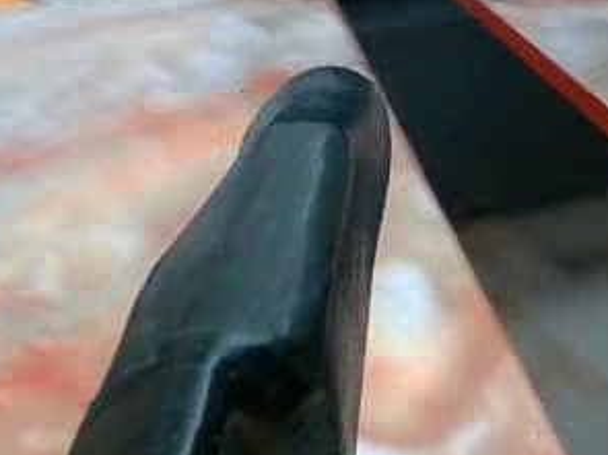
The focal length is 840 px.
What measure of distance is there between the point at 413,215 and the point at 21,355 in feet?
0.613

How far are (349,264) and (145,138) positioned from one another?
51.6 centimetres

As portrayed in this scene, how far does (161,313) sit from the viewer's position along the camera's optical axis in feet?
0.208

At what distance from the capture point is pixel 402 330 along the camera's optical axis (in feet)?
1.123

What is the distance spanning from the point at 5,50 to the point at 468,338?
2.338 feet

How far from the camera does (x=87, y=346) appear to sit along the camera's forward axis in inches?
14.52

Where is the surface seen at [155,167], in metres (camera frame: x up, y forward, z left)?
(0.037, 0.525, 0.090)

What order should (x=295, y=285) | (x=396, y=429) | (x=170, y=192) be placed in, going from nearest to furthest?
(x=295, y=285), (x=396, y=429), (x=170, y=192)

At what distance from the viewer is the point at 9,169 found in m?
0.558

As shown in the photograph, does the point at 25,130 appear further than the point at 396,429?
Yes

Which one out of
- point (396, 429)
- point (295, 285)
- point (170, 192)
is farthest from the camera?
point (170, 192)

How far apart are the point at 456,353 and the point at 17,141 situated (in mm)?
398

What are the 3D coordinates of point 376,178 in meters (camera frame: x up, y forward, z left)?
(0.005, 0.081, -0.007)

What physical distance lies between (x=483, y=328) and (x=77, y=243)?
22.5cm

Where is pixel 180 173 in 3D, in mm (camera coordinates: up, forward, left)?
(33, 510, 73)

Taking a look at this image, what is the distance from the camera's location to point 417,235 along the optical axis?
40.2cm

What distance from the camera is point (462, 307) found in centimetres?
35.0

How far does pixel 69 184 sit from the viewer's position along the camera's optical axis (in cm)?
52.4

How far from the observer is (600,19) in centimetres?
60.8

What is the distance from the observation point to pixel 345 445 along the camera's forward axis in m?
0.072

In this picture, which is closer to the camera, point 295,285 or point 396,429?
point 295,285

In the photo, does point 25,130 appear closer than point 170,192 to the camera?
No
